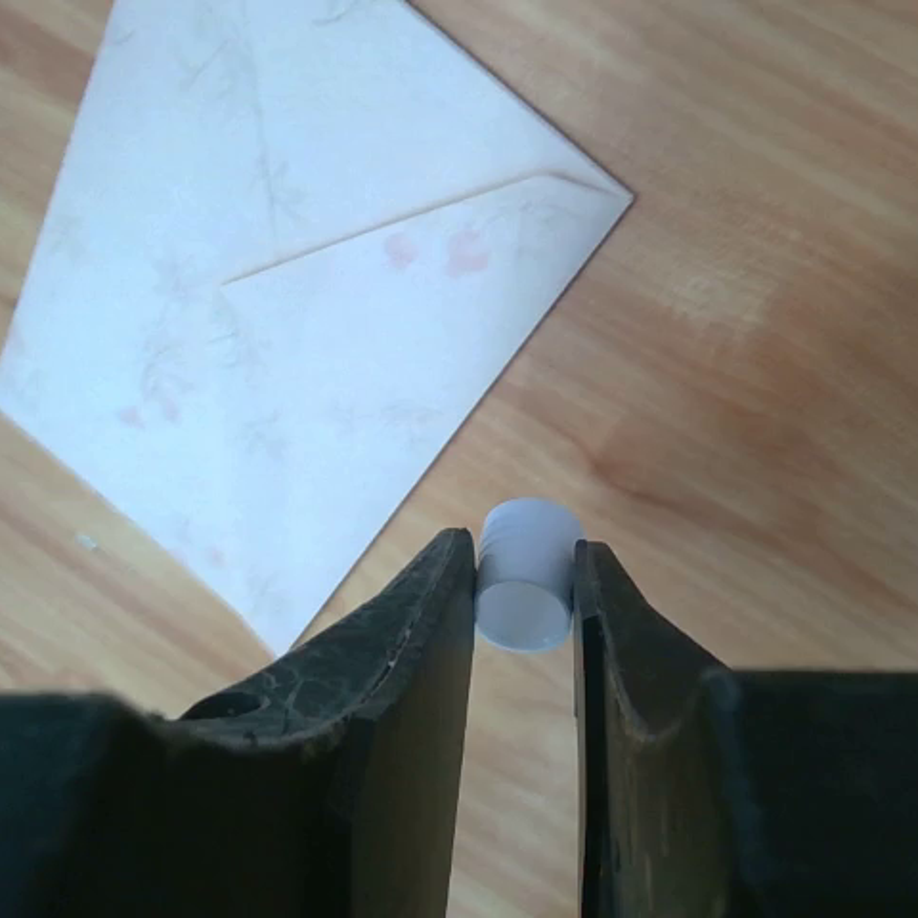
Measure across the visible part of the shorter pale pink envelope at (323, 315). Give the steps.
Actual size ≈ 11.3 cm
Edge pixels: (75, 125), (462, 422)
Apparent size = √((462 − 75)² + (422 − 125)²) = 488 px
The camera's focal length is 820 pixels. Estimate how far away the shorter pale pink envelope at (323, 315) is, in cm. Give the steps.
Distance from the camera = focal length × actual size / apparent size = 820 × 11.3 / 488 = 19.0 cm
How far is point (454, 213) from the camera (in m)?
0.165
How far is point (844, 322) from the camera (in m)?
0.150
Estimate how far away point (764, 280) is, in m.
0.152
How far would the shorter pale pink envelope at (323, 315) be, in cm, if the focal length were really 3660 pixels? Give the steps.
Distance from the camera = focal length × actual size / apparent size = 3660 × 11.3 / 488 = 84.8 cm
